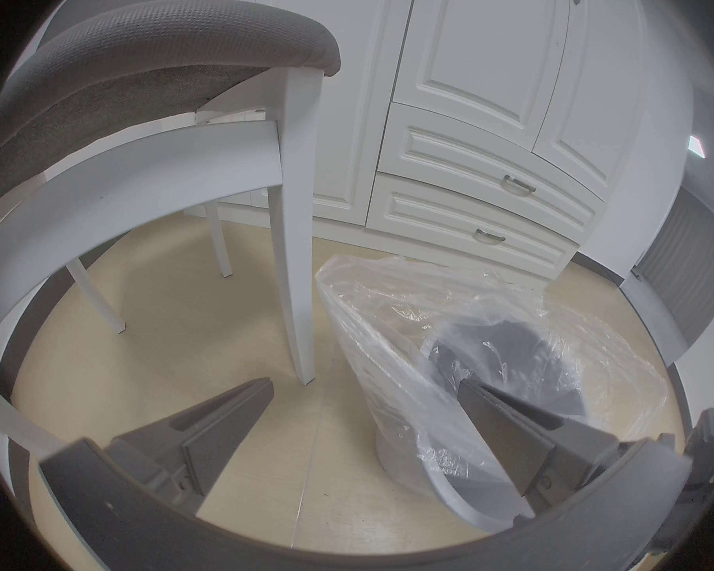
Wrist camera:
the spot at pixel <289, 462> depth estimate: 9.9 inches.
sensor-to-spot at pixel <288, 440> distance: 10.9 inches.
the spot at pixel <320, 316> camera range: 18.9 inches.
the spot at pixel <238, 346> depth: 14.9 inches.
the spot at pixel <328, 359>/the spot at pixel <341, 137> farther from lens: The spot at pixel <341, 137>.
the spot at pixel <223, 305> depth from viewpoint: 17.5 inches.
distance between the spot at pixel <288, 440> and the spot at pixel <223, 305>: 13.3 inches.
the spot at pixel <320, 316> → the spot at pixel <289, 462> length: 12.1 inches.
